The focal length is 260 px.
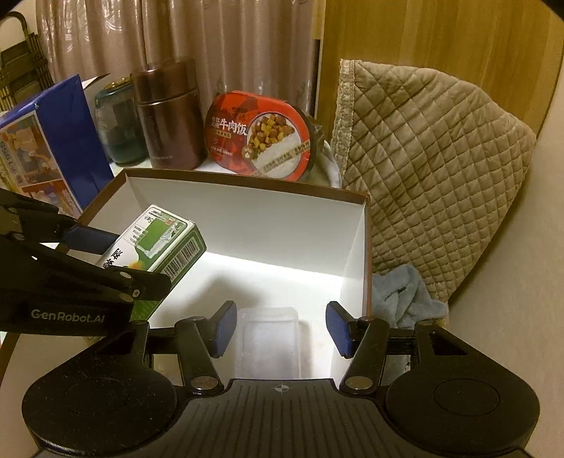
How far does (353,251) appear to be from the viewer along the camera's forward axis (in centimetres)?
23.1

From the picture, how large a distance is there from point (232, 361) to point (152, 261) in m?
0.125

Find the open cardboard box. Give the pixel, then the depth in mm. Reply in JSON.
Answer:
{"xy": [247, 211], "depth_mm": 245}

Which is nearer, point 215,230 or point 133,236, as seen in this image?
point 133,236

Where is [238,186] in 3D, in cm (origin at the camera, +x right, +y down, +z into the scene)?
(-3.7, -5.0, 22.5)

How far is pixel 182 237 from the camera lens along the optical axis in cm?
17.5

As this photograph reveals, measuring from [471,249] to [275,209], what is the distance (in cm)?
49.8

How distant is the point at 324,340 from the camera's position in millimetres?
242

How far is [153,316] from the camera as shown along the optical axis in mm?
254

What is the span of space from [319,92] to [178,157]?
26.5 centimetres

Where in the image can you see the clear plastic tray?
(270, 342)

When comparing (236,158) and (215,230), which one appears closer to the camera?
(215,230)

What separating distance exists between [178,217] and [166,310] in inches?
4.99

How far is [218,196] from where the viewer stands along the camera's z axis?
0.238 m

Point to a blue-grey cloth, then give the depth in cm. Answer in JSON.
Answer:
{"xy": [405, 296], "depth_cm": 47.6}

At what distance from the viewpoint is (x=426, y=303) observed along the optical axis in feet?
1.627

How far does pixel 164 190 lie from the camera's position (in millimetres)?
244

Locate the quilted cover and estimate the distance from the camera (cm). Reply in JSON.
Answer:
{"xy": [441, 169], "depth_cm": 39.8}

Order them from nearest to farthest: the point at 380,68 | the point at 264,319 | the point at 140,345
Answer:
1. the point at 140,345
2. the point at 264,319
3. the point at 380,68

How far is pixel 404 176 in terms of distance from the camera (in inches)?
16.10

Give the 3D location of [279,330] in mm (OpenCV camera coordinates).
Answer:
(-2, 84, 250)
